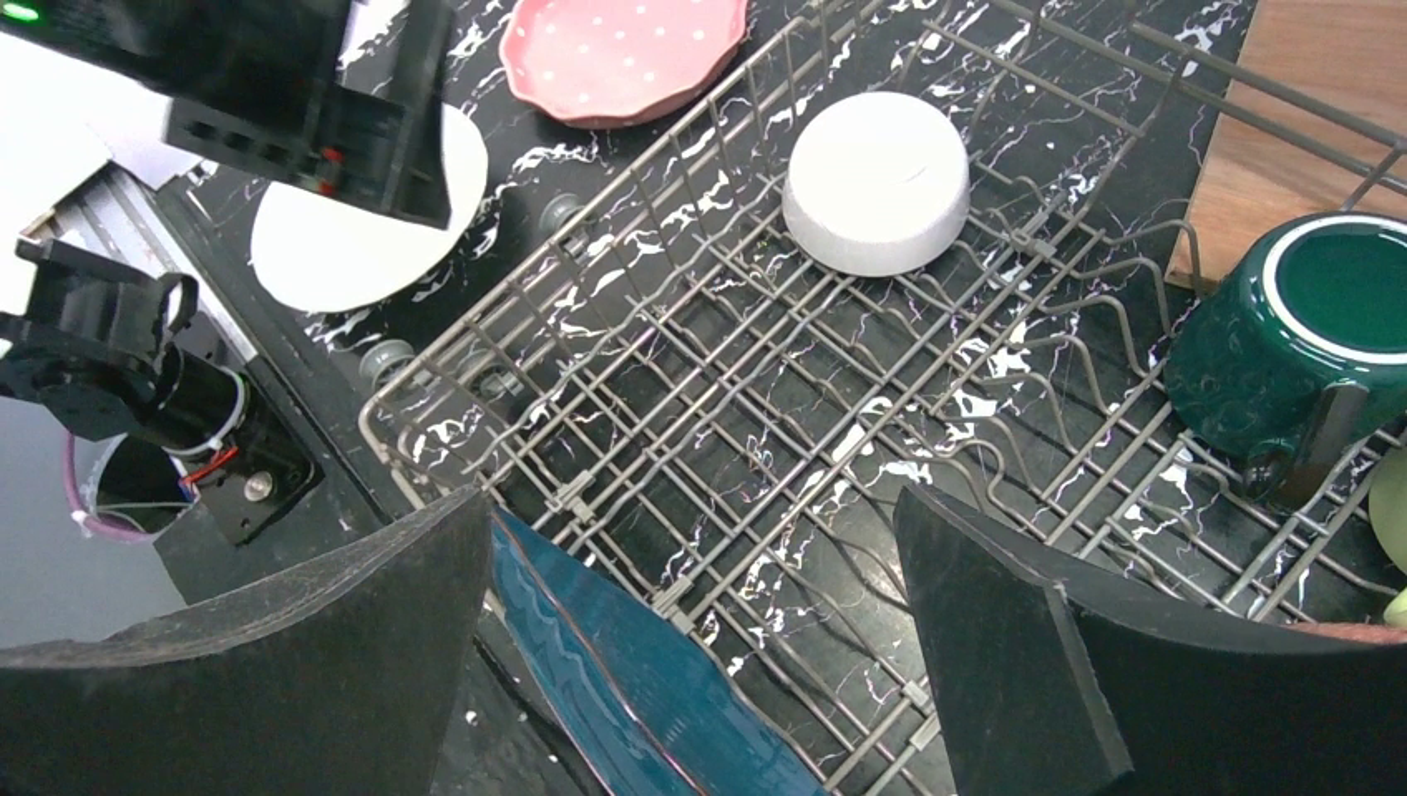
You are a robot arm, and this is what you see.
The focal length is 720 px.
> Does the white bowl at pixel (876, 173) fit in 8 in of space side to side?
yes
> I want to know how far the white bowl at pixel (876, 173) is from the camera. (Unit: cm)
about 38 cm
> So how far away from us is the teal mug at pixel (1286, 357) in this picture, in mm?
about 281 mm
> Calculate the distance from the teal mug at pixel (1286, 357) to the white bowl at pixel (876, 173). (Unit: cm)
about 20 cm
